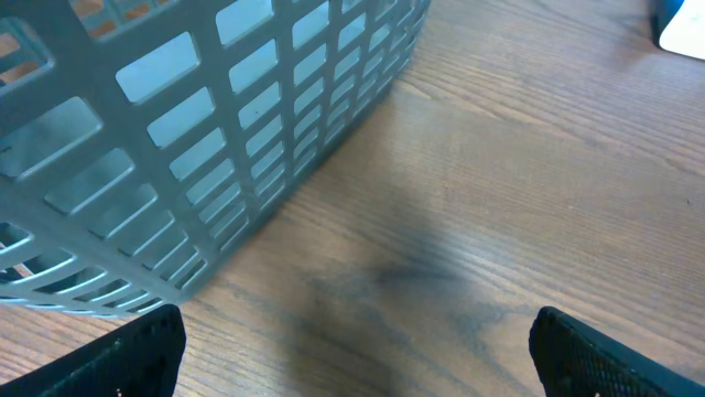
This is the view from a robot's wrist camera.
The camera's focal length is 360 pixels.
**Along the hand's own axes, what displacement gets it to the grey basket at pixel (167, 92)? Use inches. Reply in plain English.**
About 2.3 inches to the left, 2.1 inches up and 1.9 inches forward.

